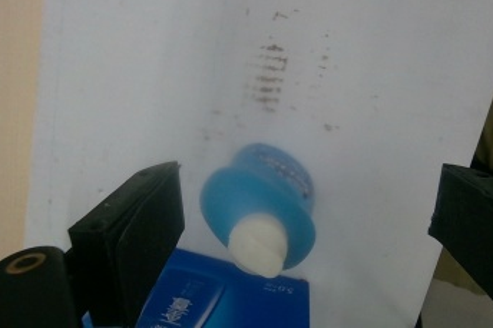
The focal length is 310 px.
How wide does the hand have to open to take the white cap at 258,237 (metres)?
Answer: 0.033 metres
